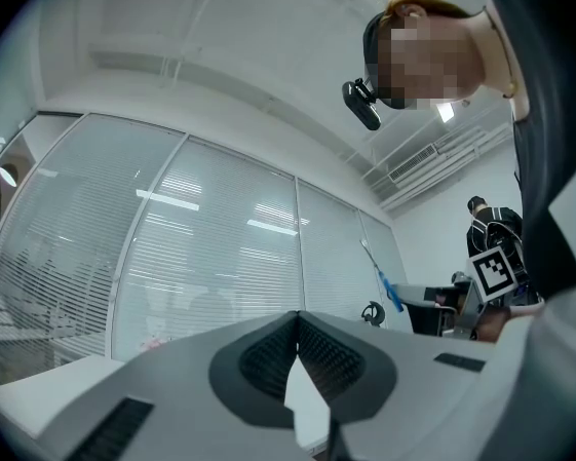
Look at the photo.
- Where along the depth axis is the surface at (342, 154), counting from the camera, in centimetres? Say it as you would aloud.
- Two hundred fifty-one centimetres
- Distance of the surface at (238, 287) from the lens, in centimetres? Say it as you would aloud.
- Eighty-three centimetres
- Looking at this photo, is the surface at (366, 192) or the surface at (322, 301) farther from where the picture was taken?
- The surface at (366, 192)
- Depth to the surface at (409, 179), please. (Unit: centimetres) Say it as you would aloud.
- Two hundred five centimetres
- Distance, the surface at (342, 154) to the surface at (358, 226), in centimetres? Say it as you would aloud.
- One hundred forty-six centimetres
- distance the surface at (366, 192) and the surface at (303, 171)
(Unit: centimetres) Say it as you would aloud.
- One hundred forty-six centimetres
- How far is the surface at (358, 226) from me, looking through this camera, in centimetres? Say it as you would aloud.
- One hundred eighty-six centimetres
